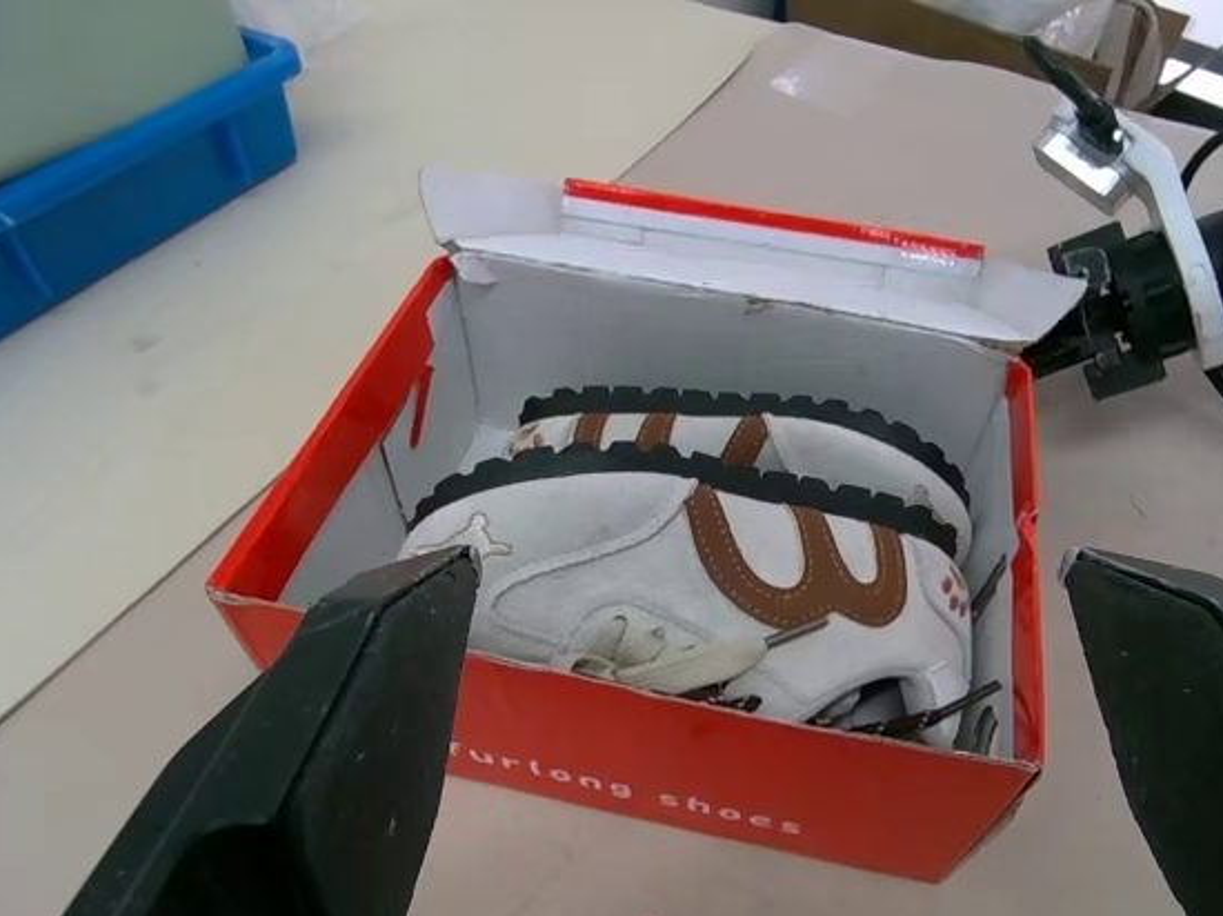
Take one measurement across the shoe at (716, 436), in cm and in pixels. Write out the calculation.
Physical size ≈ 13.6 cm
Edges: (551, 396), (967, 499)
Apparent size = √((967 - 551)² + (499 - 396)²) = 429 px
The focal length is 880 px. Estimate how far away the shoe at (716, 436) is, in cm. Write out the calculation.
Depth = focal length · physical size / apparent size = 880 · 13.6 / 429 = 27.9 cm
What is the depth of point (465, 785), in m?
0.256
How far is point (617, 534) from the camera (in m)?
0.224
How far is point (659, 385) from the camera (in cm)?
31.4
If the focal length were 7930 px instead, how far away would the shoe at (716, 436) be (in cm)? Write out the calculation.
Depth = focal length · physical size / apparent size = 7930 · 13.6 / 429 = 251.4 cm
